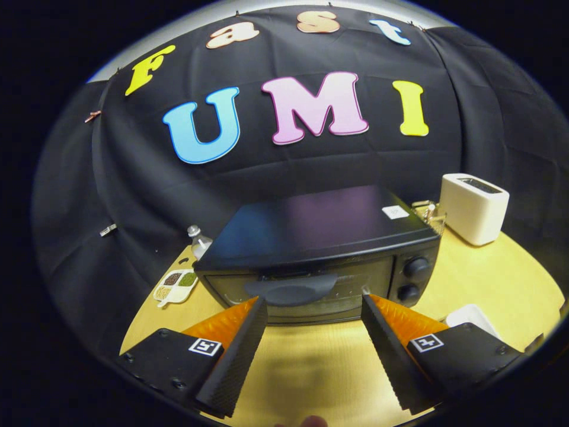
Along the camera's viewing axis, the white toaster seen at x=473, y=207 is 304 mm out.
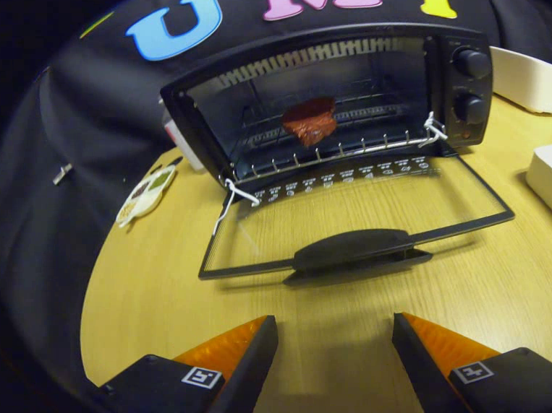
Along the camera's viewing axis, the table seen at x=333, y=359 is 131 mm out.
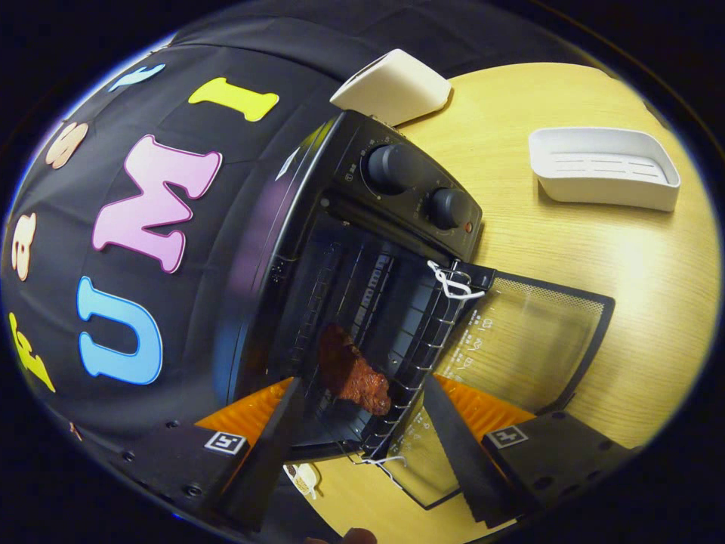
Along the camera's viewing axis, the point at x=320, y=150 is 121 mm out.
